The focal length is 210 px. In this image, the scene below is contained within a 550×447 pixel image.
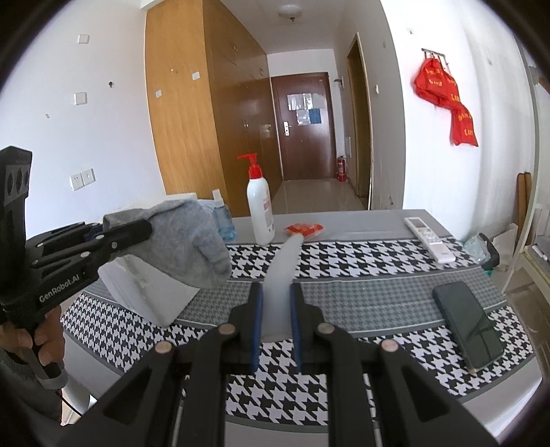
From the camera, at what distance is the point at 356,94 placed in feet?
6.76

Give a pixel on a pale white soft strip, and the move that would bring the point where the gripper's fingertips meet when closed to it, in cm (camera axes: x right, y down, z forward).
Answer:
(282, 274), offset (0.3, -1.2, -0.6)

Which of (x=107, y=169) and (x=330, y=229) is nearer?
(x=330, y=229)

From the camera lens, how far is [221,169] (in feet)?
4.76

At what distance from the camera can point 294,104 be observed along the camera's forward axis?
320.3cm

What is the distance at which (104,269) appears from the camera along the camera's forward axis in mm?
260

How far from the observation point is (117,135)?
1016 millimetres

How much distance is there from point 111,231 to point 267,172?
276.2 cm

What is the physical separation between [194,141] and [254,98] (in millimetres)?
1313

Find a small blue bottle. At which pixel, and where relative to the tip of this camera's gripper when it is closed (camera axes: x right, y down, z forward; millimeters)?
(221, 220), offset (-131, -70, 363)

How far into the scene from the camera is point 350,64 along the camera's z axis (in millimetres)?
1864

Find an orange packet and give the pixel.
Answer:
[304, 229]

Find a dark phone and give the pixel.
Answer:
[467,323]

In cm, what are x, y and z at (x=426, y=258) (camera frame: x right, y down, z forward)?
(29.8, 4.9, 33.8)

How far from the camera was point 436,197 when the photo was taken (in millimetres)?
1141

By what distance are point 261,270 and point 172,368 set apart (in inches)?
13.14

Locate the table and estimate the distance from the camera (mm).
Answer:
(361, 223), 499 mm

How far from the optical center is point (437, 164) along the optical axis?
3.399ft

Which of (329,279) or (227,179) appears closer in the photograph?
(329,279)

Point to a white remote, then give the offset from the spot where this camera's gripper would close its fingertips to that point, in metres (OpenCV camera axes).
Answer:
(429,239), offset (0.325, -0.026, 0.230)

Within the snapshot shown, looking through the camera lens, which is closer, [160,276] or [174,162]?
[160,276]

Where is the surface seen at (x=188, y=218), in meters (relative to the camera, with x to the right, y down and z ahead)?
(-0.082, -0.015, 0.187)

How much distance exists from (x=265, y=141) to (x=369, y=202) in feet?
5.28
